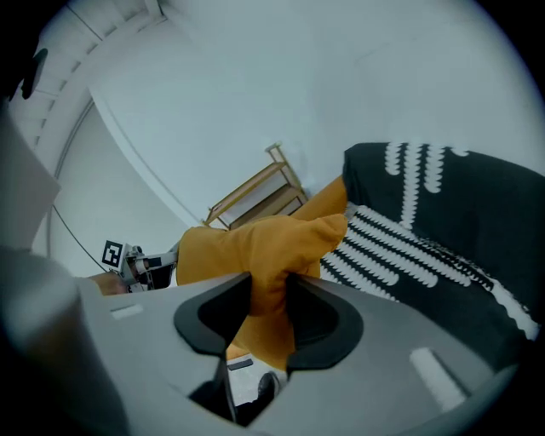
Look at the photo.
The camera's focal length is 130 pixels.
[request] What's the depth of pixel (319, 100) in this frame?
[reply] The camera is 41.5 cm from pixel (319, 100).
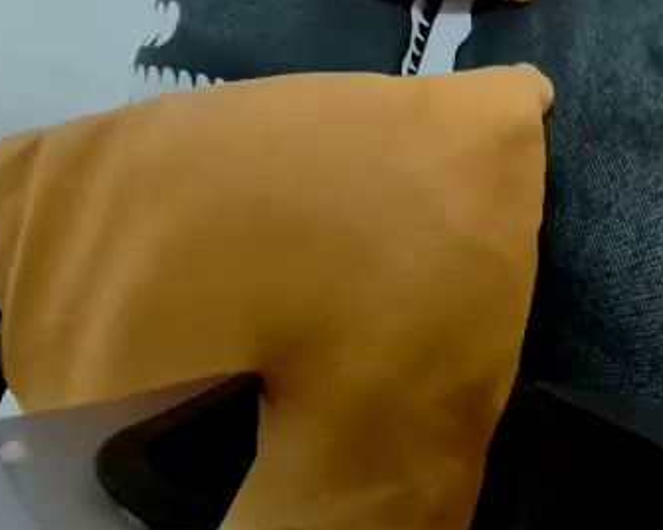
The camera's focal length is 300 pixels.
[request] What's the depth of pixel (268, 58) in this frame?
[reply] The camera is 23.3 cm from pixel (268, 58).
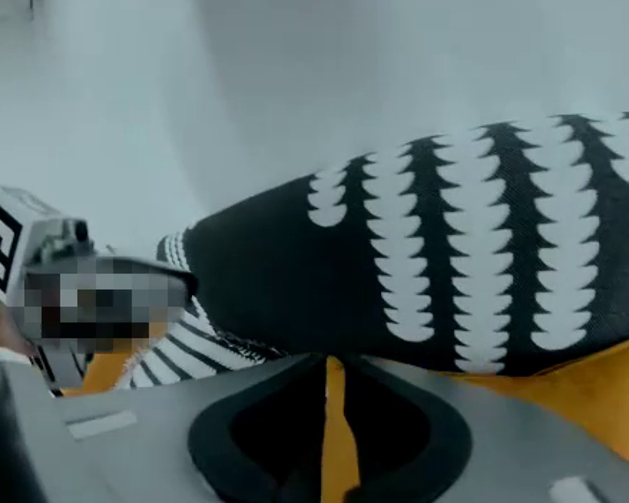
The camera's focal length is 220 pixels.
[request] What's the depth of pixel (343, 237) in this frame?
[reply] The camera is 21.1 cm from pixel (343, 237).
